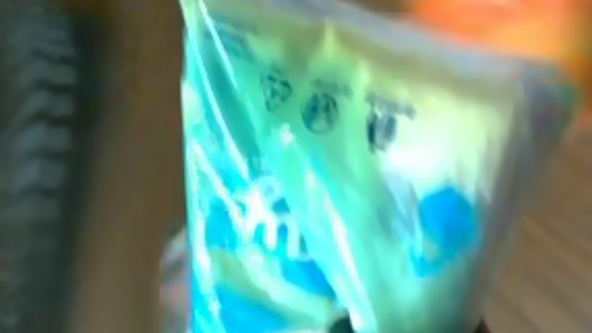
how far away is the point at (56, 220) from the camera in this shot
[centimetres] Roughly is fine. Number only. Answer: 61
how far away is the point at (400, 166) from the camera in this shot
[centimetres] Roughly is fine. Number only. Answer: 8
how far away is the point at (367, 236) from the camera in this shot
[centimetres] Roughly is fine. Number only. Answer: 8
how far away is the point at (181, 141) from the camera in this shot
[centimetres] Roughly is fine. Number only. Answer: 42
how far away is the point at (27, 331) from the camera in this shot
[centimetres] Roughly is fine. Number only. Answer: 67
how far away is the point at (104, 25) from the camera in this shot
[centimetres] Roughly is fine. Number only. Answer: 63
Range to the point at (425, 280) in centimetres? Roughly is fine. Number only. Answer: 8
